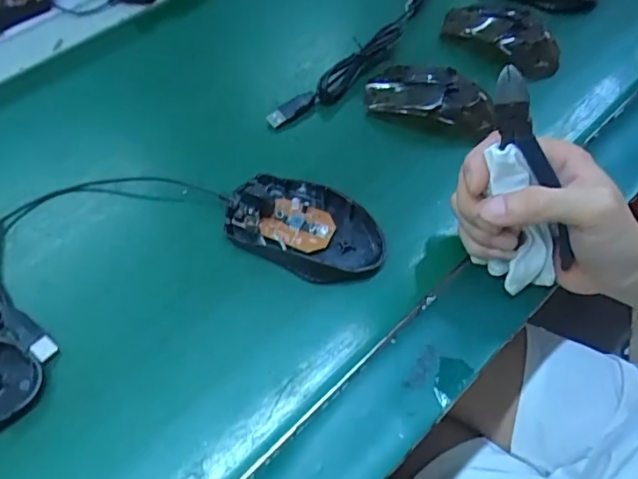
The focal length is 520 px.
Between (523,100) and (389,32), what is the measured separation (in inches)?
8.22

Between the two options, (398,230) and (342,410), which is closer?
(342,410)

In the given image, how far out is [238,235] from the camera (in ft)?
1.200

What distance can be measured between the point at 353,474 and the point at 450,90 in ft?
0.946

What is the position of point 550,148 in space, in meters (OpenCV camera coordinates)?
(0.137, -0.054, 0.313)

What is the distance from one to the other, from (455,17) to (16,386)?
0.469m

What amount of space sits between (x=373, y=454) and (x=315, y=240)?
140 millimetres

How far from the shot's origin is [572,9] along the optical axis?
497 millimetres

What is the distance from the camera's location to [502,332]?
1.107 ft

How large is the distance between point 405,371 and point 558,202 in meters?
0.132

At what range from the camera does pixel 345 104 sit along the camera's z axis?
1.452ft

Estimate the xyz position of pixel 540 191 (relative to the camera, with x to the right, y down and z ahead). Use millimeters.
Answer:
(124, -27, 297)

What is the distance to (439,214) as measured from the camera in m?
0.440

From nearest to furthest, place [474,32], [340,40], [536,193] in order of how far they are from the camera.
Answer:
[536,193] → [474,32] → [340,40]

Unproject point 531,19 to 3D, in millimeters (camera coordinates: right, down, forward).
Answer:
(186, -193, 459)

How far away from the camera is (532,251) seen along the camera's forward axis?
330 millimetres

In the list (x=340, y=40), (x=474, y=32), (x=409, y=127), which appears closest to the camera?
(x=409, y=127)

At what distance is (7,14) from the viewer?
49.1cm

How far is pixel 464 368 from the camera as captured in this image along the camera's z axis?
1.068ft

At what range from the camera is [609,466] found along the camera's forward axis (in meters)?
0.420

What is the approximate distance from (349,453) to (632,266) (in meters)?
0.197

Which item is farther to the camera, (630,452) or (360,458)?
(630,452)

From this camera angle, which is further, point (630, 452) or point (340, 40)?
point (340, 40)
